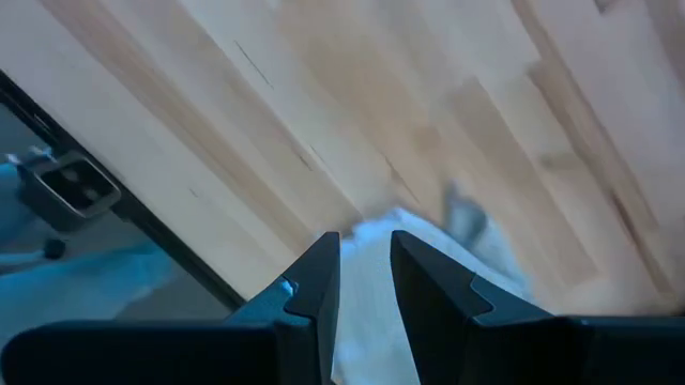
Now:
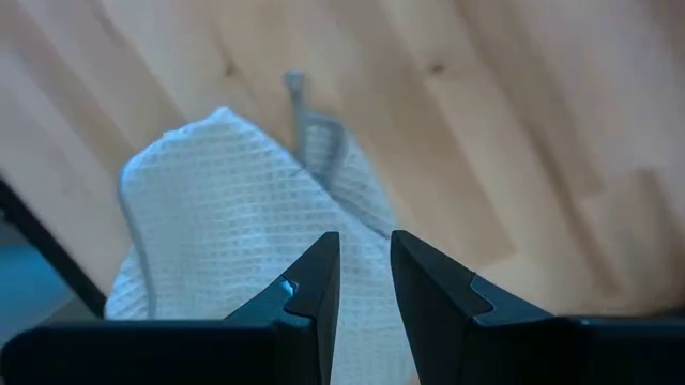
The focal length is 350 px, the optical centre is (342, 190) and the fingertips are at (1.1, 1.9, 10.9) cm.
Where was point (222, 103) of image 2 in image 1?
[387, 199]
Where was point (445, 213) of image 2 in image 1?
[551, 256]
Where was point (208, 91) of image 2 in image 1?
[375, 191]
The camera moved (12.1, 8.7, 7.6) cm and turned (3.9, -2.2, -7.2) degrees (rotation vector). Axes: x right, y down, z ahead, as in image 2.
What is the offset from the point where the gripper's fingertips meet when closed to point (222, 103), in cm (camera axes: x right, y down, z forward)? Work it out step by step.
Same point in image 1: (387, 199)
Lens distortion: small
Without the rotation = (387, 199) rotated by (-3.9, 2.2, 7.2) degrees = (398, 229)
Parallax in x = 398 - 222 = 176 px
Pixels from centre = 398 - 342 = 56 px
Depth = (focal length * move right - pixels from centre * move ahead) / parallax = (350 * 12.1 - 56 * 7.6) / 176 = (4235 - 425.6) / 176 = 3809.4 / 176 = 21.6 cm
Right of the camera: about -7.5 cm
Down from the camera: about -5.5 cm
Offset = (right, down, depth) - fingertips = (-7.5, -5.5, 21.6) - (1.1, 1.9, 10.9) = (-8.6, -7.4, 10.7) cm
Would closing now pinch that exact spot? no
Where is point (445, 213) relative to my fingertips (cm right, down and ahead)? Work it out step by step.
Same point in image 1: (551, 256)
Lens distortion: small
Without the rotation = (551, 256) rotated by (-3.9, 2.2, 7.2) degrees = (562, 311)
Parallax in x = 562 - 445 = 117 px
Pixels from centre = 562 - 342 = 220 px
Depth = (focal length * move right - pixels from centre * move ahead) / parallax = (350 * 12.1 - 220 * 7.6) / 117 = (4235 - 1672) / 117 = 2563 / 117 = 21.9 cm
Right of the camera = (x - centre x) * depth / focal length = (445 - 342) * 21.9 / 350 = 6.4 cm
Down from the camera = (y - centre y) * depth / focal length = (213 - 190) * 21.9 / 350 = 1.4 cm
Offset = (right, down, depth) - fingertips = (6.4, 1.4, 21.9) - (1.1, 1.9, 10.9) = (5.3, -0.5, 11.0) cm
Would closing now pinch that exact spot? no
